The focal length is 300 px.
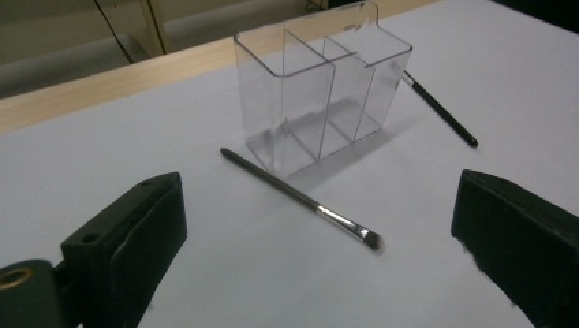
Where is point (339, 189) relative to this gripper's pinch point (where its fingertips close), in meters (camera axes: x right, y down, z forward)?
(0.031, 0.013, 0.131)

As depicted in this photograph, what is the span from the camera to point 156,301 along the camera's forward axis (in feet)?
0.600

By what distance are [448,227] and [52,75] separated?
1.647 m

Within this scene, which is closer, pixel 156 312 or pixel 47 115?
pixel 156 312

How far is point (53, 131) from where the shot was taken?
10.71 inches

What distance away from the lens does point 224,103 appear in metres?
0.308

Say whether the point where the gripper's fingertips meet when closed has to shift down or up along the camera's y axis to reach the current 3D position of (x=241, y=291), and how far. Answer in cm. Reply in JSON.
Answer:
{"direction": "down", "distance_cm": 7.4}

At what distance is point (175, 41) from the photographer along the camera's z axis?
151.5cm

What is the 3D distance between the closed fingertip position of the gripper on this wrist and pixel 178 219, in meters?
0.052

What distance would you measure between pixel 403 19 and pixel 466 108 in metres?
0.212

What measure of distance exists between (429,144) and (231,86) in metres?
0.213

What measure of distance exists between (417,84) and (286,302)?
0.911 ft

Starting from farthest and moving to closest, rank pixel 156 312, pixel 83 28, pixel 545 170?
pixel 83 28, pixel 545 170, pixel 156 312

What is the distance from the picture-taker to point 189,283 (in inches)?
7.51

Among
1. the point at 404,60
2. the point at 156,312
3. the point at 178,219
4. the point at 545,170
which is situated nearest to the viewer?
the point at 178,219

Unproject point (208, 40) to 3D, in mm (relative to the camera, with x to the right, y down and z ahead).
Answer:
(-452, -681, 1627)

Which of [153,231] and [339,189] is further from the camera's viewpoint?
[339,189]

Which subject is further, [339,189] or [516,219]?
[339,189]

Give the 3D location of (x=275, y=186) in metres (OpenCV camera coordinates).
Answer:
(-0.012, 0.018, 0.242)

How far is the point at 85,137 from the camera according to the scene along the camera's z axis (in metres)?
0.269

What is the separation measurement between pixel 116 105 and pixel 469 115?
36.6cm

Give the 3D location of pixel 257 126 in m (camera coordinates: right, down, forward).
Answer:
(-0.025, -0.028, 0.225)

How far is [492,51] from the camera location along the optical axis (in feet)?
1.323

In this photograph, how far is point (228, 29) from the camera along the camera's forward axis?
1.690 meters

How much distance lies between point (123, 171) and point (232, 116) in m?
0.109

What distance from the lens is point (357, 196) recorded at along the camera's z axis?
24.1 centimetres

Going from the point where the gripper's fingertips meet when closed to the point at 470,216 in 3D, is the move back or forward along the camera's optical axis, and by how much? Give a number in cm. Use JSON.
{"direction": "back", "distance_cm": 3.8}
